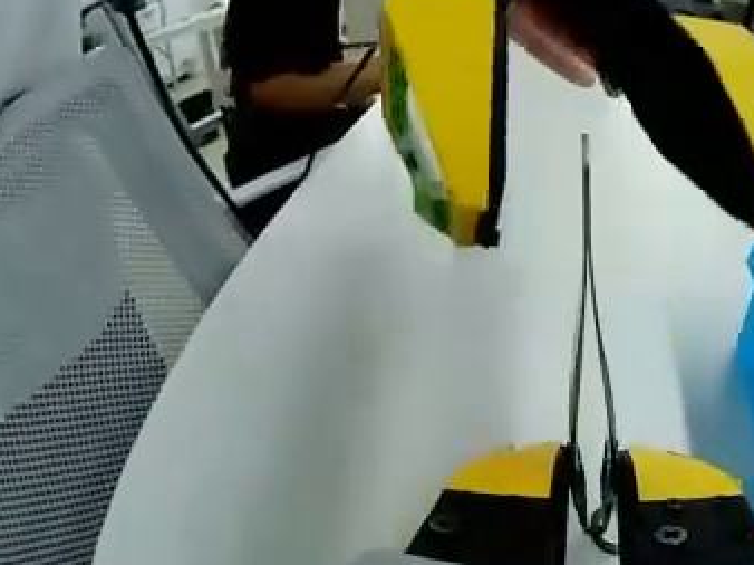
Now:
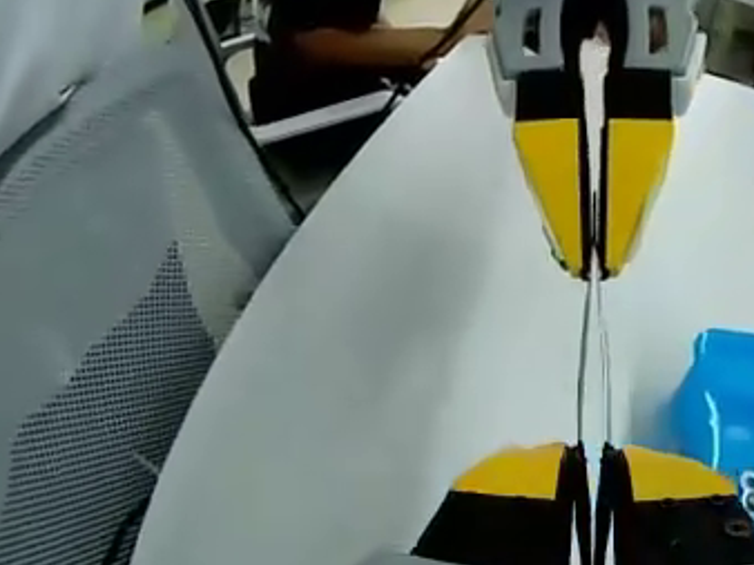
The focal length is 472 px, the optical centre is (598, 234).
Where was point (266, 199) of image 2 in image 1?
[213, 218]
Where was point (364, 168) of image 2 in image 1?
[325, 179]
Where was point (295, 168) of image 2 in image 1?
hidden
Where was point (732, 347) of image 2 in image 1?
out of view
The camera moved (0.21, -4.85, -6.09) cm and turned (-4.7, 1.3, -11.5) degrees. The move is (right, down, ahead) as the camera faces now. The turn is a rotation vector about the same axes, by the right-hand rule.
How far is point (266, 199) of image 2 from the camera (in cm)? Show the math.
In image 1: (213, 218)
Lens distortion: too large to triangulate
Estimated depth ≈ 26.2 cm
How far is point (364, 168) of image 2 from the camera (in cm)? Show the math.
In image 1: (325, 179)
Lens distortion: too large to triangulate
Estimated depth ≈ 34.7 cm
